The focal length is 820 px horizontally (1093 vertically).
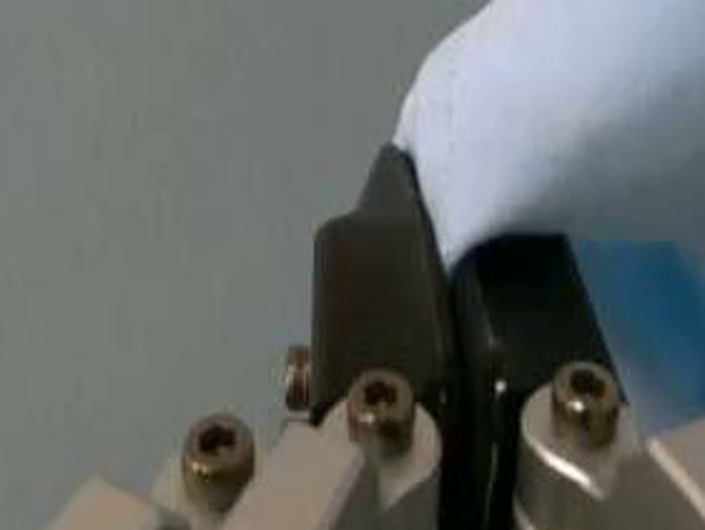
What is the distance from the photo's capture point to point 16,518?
0.512m

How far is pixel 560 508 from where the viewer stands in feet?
0.306

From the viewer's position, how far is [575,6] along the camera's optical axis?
0.373 feet

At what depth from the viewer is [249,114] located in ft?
1.443

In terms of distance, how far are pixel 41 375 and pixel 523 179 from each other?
424 millimetres

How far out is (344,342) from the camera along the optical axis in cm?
10.5

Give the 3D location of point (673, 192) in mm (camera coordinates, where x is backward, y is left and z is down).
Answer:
(-118, -47, -8)

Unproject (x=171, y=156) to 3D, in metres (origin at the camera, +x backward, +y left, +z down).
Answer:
(-0.443, 0.100, -0.044)

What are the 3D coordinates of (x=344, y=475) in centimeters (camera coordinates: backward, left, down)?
(-8.1, 0.1, 1.6)

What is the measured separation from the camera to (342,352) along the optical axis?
103 millimetres

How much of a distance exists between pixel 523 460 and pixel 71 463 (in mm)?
457

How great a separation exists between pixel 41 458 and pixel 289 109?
0.741 feet

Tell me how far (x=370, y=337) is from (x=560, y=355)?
0.079 ft

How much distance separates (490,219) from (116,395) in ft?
1.355

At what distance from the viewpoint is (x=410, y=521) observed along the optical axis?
0.092 meters

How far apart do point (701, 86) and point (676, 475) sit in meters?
0.048

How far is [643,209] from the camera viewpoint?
0.393 ft

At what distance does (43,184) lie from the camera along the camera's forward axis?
1.441 ft
